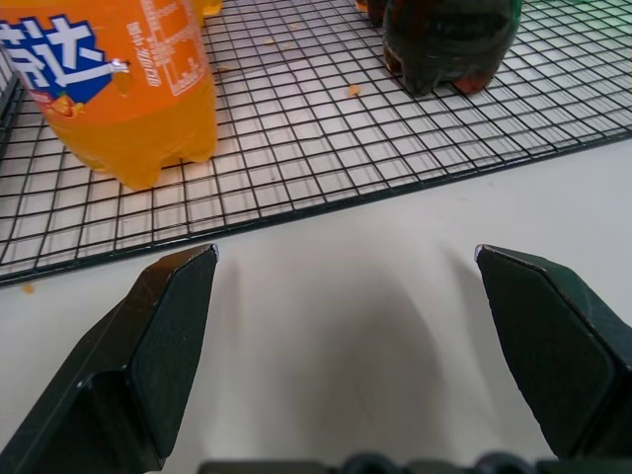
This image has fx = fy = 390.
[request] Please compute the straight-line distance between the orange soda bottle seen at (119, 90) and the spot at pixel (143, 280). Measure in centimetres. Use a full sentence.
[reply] From the orange soda bottle seen at (119, 90) to the spot at pixel (143, 280) it is 8.8 centimetres.
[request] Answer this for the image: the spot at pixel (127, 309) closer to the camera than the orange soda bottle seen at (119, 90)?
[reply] yes
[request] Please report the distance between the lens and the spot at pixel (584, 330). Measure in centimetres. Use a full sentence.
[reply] From the lens, the spot at pixel (584, 330) is about 6.4 centimetres away.
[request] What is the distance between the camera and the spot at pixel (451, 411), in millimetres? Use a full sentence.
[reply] The range from the camera to the spot at pixel (451, 411) is 106 millimetres.
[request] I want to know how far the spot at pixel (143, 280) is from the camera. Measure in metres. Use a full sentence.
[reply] In this image, the depth of the spot at pixel (143, 280) is roughly 0.075 metres.
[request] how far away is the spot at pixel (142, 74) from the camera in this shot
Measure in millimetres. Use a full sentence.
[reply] Relative to the camera, the spot at pixel (142, 74) sits at a depth of 132 millimetres.
